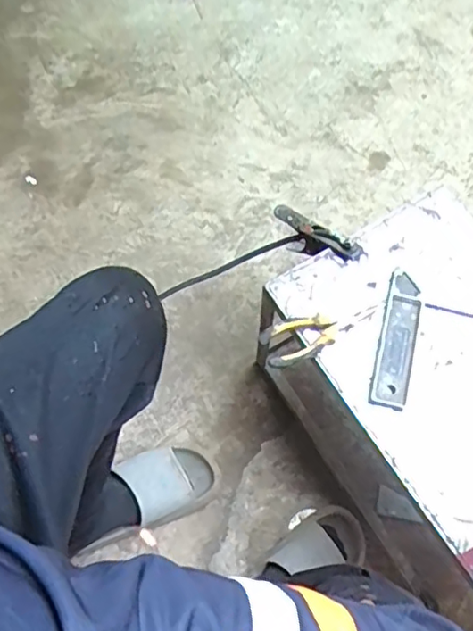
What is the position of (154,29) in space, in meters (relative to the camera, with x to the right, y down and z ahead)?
(-0.181, -0.634, 1.311)

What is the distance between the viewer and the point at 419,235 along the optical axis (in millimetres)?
777

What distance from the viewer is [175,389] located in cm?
99.1

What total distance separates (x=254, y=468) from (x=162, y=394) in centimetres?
20.0

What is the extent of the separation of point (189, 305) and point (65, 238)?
0.851ft

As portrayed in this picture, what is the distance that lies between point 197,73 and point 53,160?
0.367m

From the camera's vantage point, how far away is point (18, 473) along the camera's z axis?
0.444 meters

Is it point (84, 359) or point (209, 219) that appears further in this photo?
point (209, 219)

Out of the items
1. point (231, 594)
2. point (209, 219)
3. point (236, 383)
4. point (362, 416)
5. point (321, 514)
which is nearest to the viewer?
point (231, 594)

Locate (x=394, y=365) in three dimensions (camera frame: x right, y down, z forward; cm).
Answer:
(18.9, 6.1, 69.3)

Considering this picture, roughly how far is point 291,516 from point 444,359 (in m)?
0.383

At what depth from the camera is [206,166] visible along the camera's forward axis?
116.7cm

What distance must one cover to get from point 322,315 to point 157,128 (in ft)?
2.220

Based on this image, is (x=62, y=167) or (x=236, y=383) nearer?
(x=236, y=383)

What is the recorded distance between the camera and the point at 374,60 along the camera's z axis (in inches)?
51.36

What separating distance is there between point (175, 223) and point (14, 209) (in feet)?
0.970

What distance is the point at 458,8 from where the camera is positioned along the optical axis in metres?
1.374

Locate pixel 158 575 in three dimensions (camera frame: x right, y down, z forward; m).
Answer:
(-0.034, 0.112, 0.244)

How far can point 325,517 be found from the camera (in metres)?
0.888

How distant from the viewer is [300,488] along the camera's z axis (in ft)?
3.070

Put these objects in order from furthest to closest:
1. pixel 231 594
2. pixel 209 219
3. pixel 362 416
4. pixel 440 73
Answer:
1. pixel 440 73
2. pixel 209 219
3. pixel 362 416
4. pixel 231 594

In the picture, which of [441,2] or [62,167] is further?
[441,2]

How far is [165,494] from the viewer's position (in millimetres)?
872
